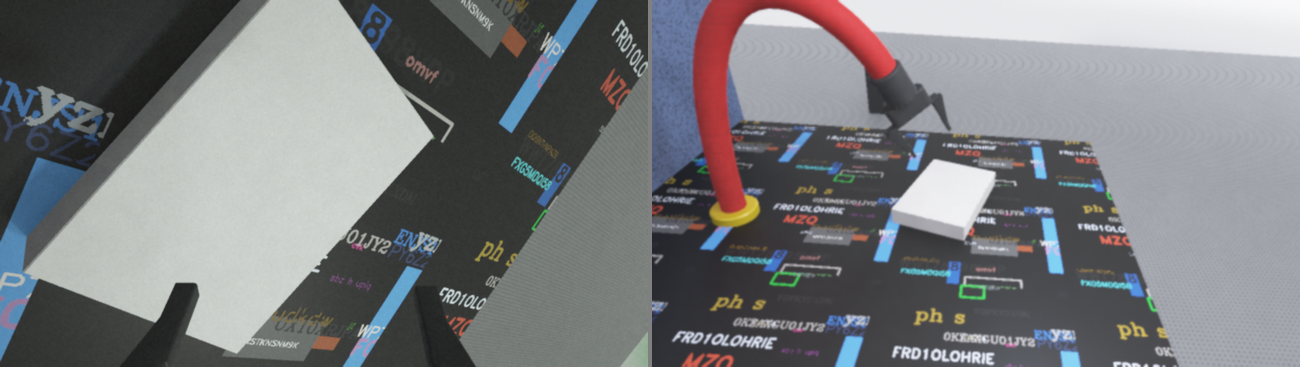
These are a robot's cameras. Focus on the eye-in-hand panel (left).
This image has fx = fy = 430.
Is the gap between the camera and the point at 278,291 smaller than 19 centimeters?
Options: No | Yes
No
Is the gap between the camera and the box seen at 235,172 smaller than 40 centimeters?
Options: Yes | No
Yes
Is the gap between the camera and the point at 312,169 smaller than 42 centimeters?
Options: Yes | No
Yes
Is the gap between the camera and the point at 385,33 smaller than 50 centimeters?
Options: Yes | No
Yes
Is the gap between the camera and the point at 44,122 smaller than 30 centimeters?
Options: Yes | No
Yes
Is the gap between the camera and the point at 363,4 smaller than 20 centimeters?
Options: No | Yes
No
